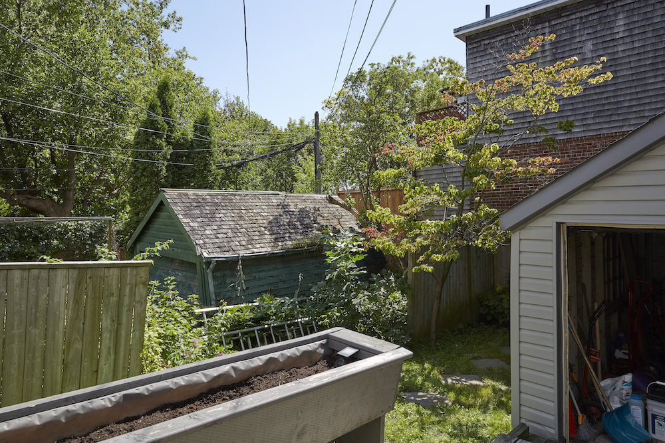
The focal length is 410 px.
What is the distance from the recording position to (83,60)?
18.4 metres

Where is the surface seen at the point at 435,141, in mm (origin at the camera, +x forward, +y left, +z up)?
(7227, -1807, 1406)

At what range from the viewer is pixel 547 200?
3746 millimetres

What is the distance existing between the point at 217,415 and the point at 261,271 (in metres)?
7.51

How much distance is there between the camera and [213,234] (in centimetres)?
928

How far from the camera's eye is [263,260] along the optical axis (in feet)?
31.9

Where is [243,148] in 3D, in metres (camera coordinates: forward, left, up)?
(30.11, 6.46, 5.33)

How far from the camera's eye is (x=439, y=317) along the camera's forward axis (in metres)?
8.03

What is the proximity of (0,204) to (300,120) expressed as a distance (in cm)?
2920

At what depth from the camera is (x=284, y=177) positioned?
39.8m

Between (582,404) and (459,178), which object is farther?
(459,178)

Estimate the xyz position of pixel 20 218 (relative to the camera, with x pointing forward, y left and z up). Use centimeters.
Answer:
(1294, 975, 10)

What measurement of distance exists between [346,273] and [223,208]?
4.54 m

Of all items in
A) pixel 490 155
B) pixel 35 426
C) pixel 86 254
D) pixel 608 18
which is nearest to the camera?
pixel 35 426

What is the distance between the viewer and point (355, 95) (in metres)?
12.1

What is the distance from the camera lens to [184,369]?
2984mm

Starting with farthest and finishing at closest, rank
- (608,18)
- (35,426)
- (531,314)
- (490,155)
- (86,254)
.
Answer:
(86,254)
(608,18)
(490,155)
(531,314)
(35,426)

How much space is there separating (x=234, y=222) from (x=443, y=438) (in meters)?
7.09

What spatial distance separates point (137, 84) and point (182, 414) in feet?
73.4

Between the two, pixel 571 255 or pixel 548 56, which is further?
pixel 548 56

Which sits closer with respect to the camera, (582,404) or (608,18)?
(582,404)

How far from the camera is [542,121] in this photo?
10.9 m

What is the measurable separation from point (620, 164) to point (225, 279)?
7.59 metres
